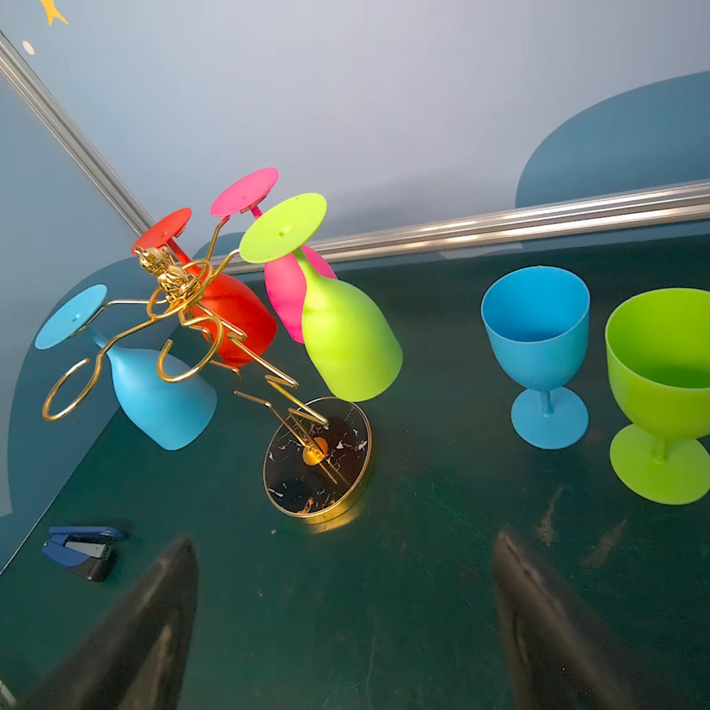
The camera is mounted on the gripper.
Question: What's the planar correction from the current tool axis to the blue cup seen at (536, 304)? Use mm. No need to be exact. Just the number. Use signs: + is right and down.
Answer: 192, 66

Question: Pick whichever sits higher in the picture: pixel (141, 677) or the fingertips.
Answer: the fingertips

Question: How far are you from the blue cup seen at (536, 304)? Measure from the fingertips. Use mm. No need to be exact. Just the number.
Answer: 346

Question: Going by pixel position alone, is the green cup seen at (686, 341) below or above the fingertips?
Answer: above

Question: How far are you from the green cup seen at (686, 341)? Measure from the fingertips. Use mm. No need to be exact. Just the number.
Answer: 341

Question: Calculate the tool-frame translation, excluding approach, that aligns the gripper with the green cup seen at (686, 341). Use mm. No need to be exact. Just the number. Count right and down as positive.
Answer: 269, 60

